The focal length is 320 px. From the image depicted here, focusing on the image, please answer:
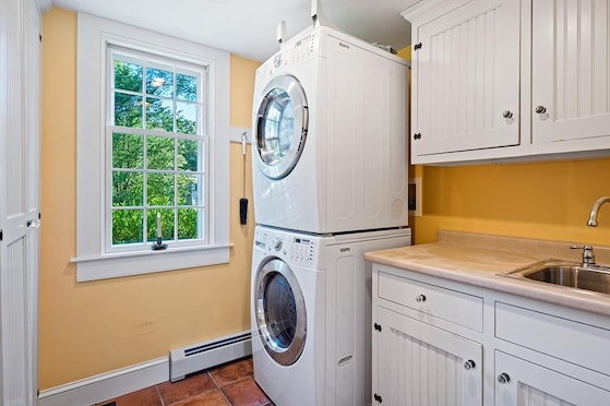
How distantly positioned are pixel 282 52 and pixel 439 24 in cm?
84

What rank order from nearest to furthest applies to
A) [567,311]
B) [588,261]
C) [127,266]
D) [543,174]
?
[567,311], [588,261], [543,174], [127,266]

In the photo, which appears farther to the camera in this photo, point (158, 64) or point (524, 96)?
point (158, 64)

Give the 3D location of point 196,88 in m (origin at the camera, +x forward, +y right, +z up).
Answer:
(2.41, -0.79, 0.85)

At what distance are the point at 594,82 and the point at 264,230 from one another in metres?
1.66

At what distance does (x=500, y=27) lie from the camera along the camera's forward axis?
1.36 m

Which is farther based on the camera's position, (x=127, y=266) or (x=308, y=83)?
(x=127, y=266)

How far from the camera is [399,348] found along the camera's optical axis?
146 cm

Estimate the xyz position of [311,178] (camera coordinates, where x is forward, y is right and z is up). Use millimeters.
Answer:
(1548, 37, 120)

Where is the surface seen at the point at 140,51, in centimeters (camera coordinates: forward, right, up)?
(217, -108, 100)

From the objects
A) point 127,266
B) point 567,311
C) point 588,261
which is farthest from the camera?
point 127,266

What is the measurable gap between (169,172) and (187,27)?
95 centimetres

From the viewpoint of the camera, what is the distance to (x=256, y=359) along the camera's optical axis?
2046 mm

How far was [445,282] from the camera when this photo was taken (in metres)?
1.25

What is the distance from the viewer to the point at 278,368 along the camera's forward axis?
70.6 inches

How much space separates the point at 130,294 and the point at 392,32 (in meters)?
2.39

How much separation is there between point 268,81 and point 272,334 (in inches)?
59.0

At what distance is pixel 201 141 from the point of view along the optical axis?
2.39 meters

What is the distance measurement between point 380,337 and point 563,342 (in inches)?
30.9

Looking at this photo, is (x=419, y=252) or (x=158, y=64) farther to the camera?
(x=158, y=64)

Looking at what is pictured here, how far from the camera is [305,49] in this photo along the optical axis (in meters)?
1.60

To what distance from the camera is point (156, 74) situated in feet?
7.45

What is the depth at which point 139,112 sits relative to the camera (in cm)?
220
